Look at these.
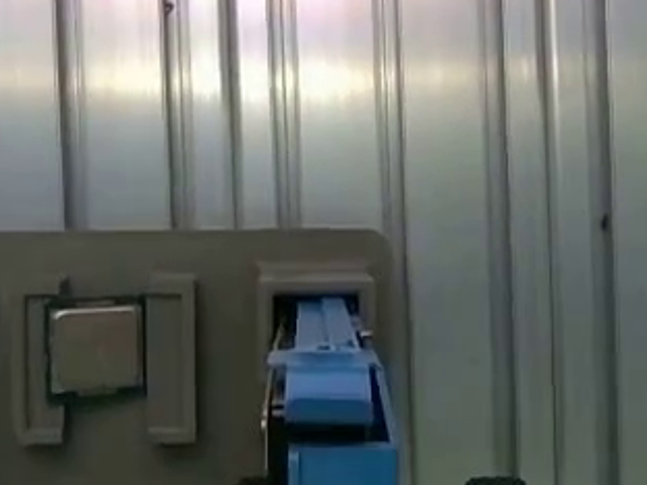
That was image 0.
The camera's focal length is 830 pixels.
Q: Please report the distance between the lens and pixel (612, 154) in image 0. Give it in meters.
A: 0.314
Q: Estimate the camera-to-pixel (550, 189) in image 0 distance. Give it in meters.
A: 0.316
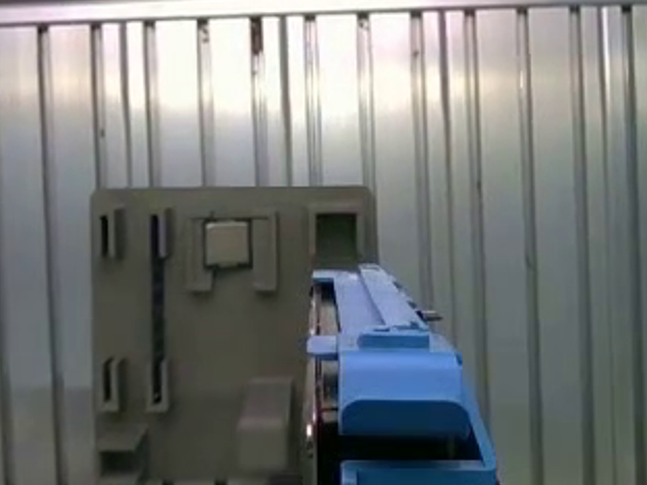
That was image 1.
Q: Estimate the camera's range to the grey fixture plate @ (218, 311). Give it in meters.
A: 0.612
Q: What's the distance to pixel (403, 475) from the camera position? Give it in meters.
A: 0.110
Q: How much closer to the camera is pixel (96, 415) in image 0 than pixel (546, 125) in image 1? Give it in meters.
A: 0.310
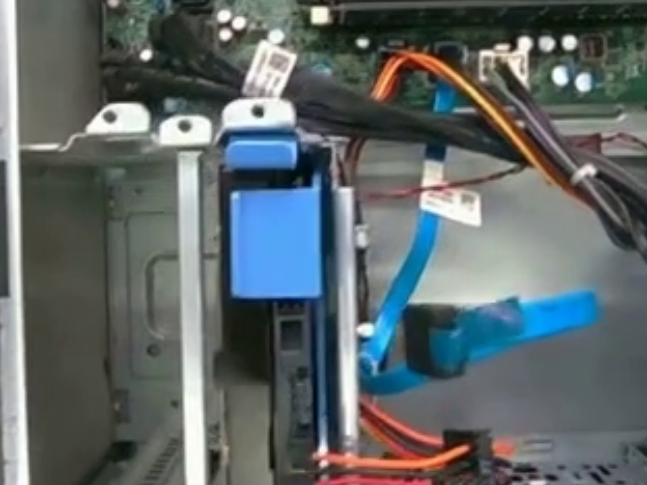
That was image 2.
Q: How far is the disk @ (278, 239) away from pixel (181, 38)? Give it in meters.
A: 0.116
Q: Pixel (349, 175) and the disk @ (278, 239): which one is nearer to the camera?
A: disk @ (278, 239)
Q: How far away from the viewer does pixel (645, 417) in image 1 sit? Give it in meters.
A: 0.629
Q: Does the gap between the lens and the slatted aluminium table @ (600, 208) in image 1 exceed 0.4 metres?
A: yep
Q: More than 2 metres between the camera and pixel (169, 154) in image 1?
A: nope
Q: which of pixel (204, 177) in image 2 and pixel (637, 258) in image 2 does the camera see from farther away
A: pixel (637, 258) in image 2
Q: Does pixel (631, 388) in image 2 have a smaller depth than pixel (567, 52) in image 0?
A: nope
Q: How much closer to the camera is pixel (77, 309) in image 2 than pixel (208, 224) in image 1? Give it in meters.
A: 0.289
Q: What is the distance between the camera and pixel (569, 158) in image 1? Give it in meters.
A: 0.616
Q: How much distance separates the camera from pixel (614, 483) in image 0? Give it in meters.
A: 0.324
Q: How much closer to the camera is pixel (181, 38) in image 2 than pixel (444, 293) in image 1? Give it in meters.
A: 0.339
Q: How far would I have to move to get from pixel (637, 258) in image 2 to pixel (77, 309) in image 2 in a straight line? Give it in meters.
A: 0.233
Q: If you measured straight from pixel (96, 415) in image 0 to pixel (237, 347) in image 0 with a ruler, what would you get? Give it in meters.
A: 0.057
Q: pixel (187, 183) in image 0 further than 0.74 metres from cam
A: nope
